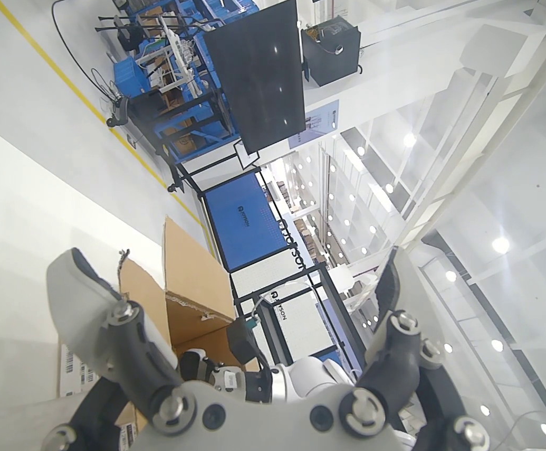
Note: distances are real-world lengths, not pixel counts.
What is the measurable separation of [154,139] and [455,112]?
712.7cm

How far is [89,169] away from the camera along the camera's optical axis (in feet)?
5.478

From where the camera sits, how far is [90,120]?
6.349 ft

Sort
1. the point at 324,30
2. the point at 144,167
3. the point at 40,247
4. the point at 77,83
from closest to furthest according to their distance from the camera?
the point at 40,247 < the point at 77,83 < the point at 144,167 < the point at 324,30

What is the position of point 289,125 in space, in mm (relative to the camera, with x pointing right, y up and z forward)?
(207, 1226, 3157)

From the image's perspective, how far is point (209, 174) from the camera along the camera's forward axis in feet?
13.321

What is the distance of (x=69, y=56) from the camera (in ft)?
6.551

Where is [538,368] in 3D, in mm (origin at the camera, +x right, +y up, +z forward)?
(7932, -4222, 6698)

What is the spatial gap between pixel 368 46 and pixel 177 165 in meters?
3.361

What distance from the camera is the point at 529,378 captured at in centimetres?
688.9

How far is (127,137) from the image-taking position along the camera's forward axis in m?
2.481

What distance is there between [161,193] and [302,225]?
17.837 feet

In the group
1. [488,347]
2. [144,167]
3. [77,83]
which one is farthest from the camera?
[488,347]

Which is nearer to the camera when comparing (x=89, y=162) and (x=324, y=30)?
(x=89, y=162)

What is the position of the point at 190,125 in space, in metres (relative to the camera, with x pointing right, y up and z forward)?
(-0.931, 1.122, 2.860)

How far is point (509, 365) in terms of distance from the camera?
7.331 meters

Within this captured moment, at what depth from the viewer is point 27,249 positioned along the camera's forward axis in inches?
12.66

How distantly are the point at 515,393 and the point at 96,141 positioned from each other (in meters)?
11.943

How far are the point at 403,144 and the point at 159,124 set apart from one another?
681.0 cm

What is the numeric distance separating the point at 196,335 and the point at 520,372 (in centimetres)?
1109.9

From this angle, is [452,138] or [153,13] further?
[452,138]

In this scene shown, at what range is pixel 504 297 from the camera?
294.50 inches

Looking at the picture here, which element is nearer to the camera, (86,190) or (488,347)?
(86,190)
